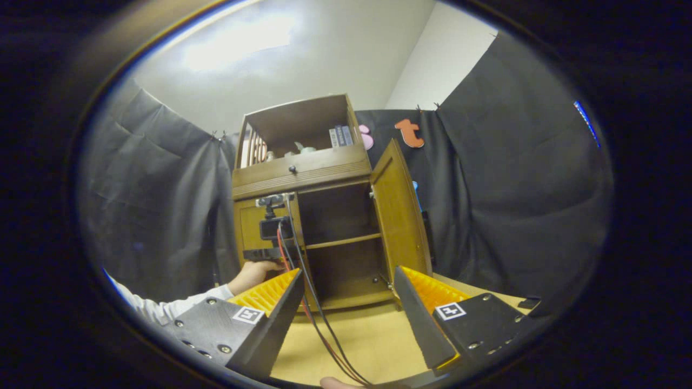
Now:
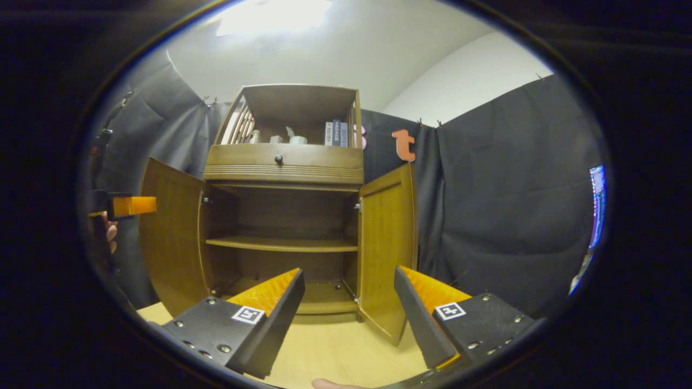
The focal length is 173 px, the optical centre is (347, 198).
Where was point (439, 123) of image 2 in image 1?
[436, 105]
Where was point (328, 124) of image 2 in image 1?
[332, 131]
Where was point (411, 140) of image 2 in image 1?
[415, 127]
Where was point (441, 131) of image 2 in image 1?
[441, 112]
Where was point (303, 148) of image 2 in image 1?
[311, 155]
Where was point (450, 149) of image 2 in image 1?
[454, 127]
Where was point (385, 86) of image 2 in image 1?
[376, 84]
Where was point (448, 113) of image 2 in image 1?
[442, 93]
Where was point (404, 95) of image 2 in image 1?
[398, 88]
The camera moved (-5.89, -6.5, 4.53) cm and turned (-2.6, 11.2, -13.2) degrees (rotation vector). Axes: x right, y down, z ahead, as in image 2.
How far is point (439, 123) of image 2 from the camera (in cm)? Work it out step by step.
Same point in image 1: (436, 105)
Lens distortion: too large to triangulate
Depth ≈ 123.1 cm
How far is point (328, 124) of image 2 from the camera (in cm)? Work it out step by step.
Same point in image 1: (332, 131)
Lens distortion: too large to triangulate
Depth ≈ 81.8 cm
